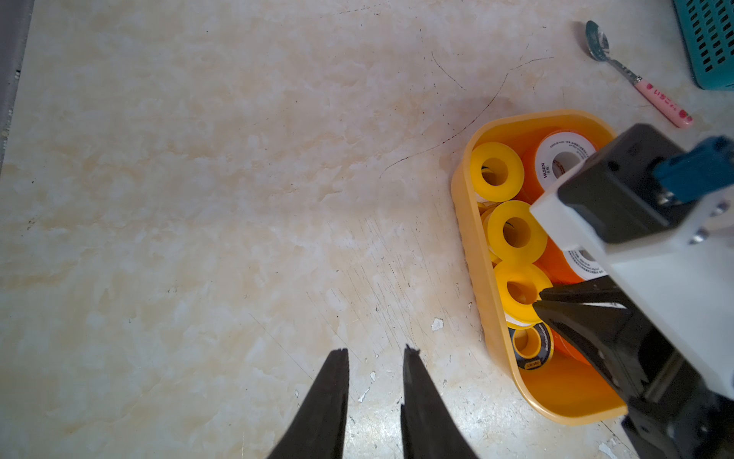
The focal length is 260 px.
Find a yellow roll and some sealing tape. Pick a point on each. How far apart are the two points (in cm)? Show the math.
Yellow roll: at (495, 168), depth: about 26.1 cm
Sealing tape: at (533, 340), depth: about 24.9 cm
Difference in the image plane: about 16.2 cm
Depth difference = 26.1 - 24.9 = 1.2 cm
Straight-line distance = sqrt(difference in the image plane^2 + depth difference^2) = sqrt(16.2^2 + 1.2^2) = 16.2 cm
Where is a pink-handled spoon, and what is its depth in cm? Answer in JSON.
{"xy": [661, 99], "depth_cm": 32.2}
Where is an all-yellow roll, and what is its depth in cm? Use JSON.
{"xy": [516, 235], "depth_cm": 25.5}
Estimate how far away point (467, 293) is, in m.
0.269
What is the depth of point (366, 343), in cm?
25.5
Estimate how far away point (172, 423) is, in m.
0.232
